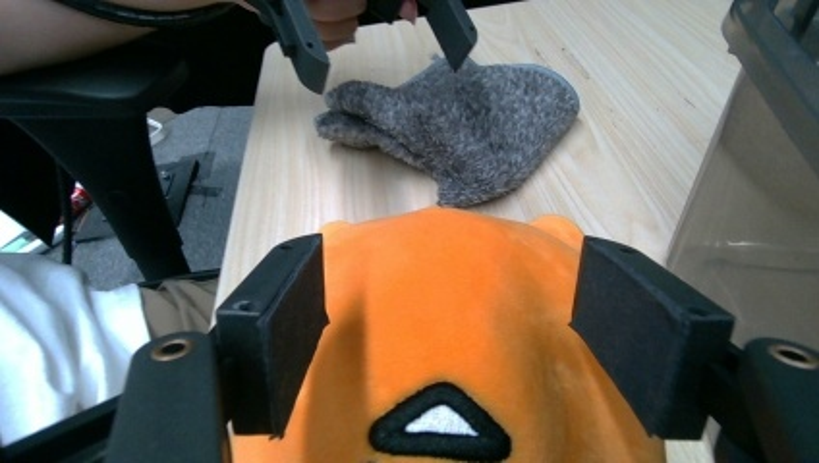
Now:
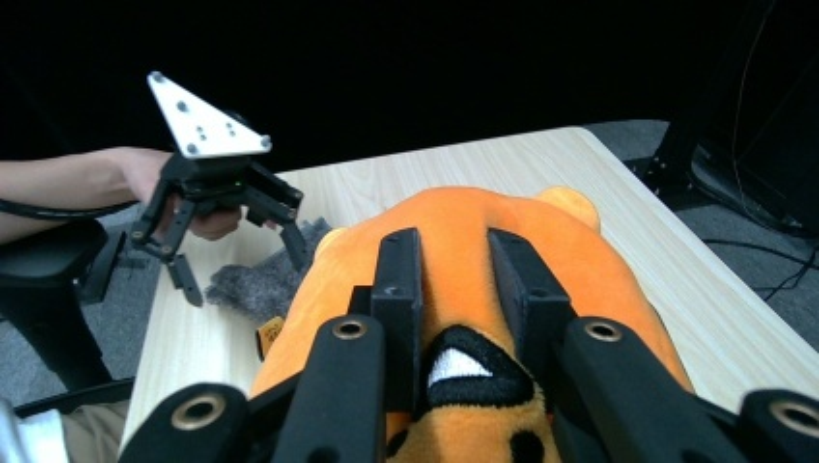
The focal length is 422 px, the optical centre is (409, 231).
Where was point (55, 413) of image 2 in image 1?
[132, 285]
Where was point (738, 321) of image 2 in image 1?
out of view
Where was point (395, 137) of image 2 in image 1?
hidden
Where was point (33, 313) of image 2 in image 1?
[108, 173]
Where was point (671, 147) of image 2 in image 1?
out of view
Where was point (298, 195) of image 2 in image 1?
out of view
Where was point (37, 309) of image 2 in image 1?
[112, 168]
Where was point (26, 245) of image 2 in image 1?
[94, 65]
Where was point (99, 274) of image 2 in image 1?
[175, 201]
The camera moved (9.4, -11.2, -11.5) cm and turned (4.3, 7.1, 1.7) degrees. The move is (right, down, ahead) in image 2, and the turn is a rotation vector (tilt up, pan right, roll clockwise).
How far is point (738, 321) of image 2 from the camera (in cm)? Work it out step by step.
Same point in image 1: out of view, so can't triangulate
Estimated depth ≈ 40.3 cm
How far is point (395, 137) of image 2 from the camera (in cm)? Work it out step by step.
Same point in image 1: hidden, so can't triangulate
Estimated depth ≈ 124.7 cm
